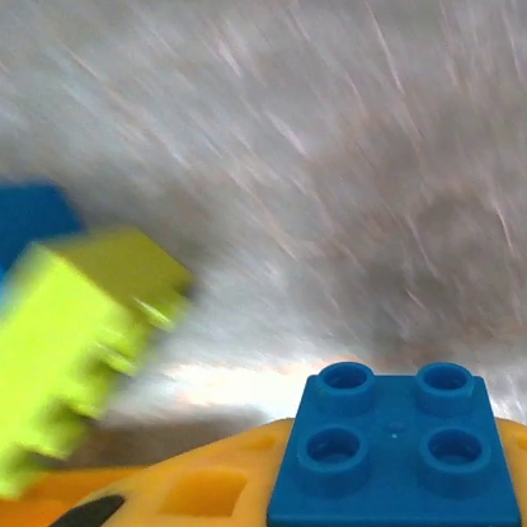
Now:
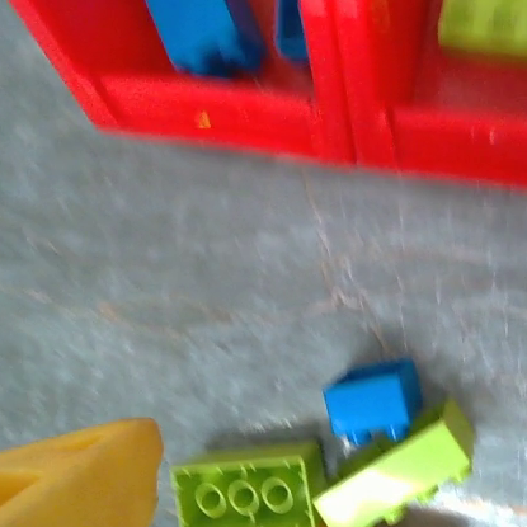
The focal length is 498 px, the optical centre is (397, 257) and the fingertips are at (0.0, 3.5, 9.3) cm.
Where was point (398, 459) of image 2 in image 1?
[5, 342]
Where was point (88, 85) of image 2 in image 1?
out of view
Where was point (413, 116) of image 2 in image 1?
out of view
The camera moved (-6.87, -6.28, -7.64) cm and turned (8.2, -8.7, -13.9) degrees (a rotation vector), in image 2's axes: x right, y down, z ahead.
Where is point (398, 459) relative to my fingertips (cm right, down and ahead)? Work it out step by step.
Same point in image 1: (5, 342)
Lens distortion: small
Corrected for the turn = (5, 342) rotated by (-8.2, 8.7, 13.9) degrees = (92, 323)
Parallax in x = 92 − 398 = -306 px
Pixels from centre = 92 − 397 = -305 px
Depth = (focal length × move right − pixels from centre × move ahead) / parallax = (498 × (-6.87) − (-305) × (-7.64)) / (-306) = (-3421.26 − 2330.2) / (-306) = -5751.46 / (-306) = 18.8 cm
Right of the camera = (x − centre x) × depth / focal length = (398 − 397) × 18.8 / 498 = 0.0 cm
Down from the camera = (y − centre y) × depth / focal length = (459 − 257) × 18.8 / 498 = 7.6 cm
Offset = (right, down, depth) − fingertips = (0.0, 7.6, 18.8) − (0.0, 3.5, 9.3) = (0.0, 4.1, 9.5) cm
Would closing now pinch that exact spot? no
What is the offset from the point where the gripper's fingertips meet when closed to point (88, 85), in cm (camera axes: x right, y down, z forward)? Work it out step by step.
Same point in image 1: out of view, so can't triangulate
Estimated depth ≈ 19.4 cm
Right of the camera ≈ -12.2 cm
Down from the camera ≈ -6.8 cm
Offset = (right, down, depth) − fingertips = (-12.2, -6.8, 19.4) − (0.0, 3.5, 9.3) = (-12.2, -10.3, 10.1) cm
Would closing now pinch that exact spot? no
